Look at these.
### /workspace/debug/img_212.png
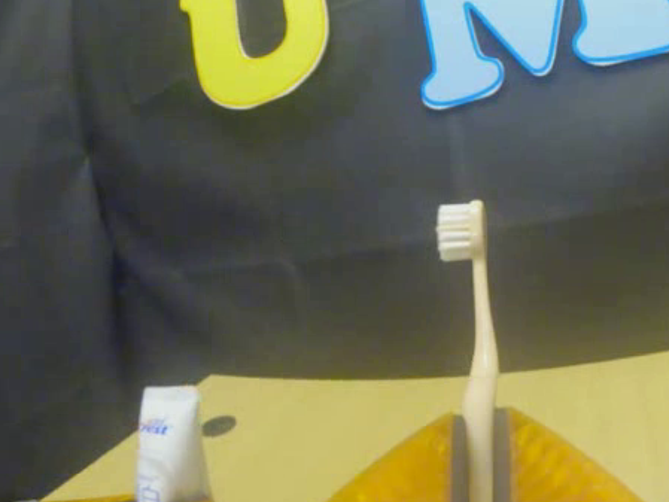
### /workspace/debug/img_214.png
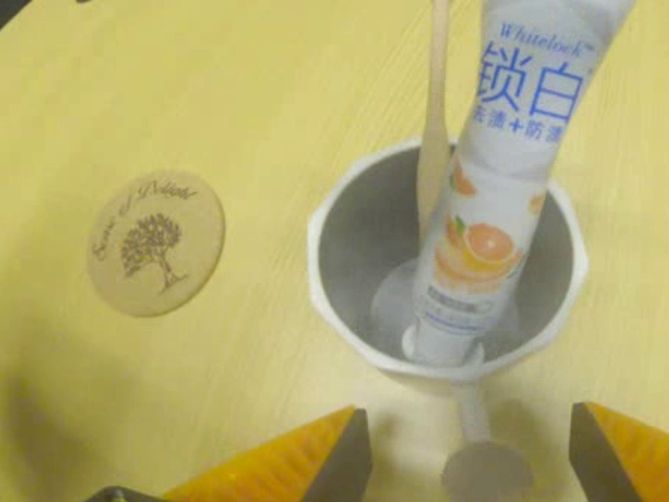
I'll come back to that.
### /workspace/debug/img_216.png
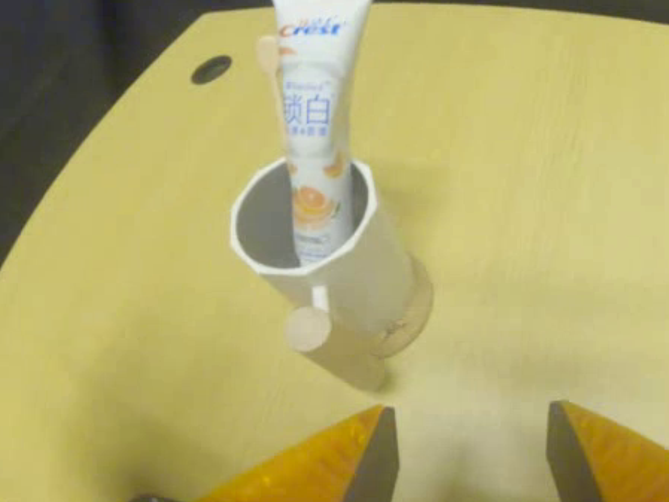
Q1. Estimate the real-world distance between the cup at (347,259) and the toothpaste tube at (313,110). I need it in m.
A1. 0.075m

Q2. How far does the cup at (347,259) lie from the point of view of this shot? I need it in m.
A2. 0.215m

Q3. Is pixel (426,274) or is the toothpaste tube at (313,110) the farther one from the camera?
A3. Pixel (426,274)

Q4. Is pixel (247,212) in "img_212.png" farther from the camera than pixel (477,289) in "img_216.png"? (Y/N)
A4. Y

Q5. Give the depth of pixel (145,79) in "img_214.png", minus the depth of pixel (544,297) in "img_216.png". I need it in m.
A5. 0.043m

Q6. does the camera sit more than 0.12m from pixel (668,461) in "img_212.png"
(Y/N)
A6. Y

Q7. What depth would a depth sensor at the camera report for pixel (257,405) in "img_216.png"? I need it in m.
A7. 0.311m

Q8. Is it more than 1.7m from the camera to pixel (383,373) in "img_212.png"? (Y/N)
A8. N

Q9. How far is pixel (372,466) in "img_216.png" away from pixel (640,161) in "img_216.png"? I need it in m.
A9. 0.308m

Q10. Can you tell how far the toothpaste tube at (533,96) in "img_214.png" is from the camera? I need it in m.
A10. 0.087m

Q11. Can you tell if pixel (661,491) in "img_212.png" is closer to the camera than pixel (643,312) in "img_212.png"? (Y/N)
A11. Y

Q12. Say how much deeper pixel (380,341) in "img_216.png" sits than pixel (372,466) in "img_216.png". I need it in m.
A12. 0.167m

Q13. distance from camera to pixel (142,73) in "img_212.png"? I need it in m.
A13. 0.831m

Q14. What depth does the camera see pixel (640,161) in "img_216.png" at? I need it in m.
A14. 0.292m

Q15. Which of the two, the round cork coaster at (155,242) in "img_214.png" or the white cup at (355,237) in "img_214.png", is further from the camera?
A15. The round cork coaster

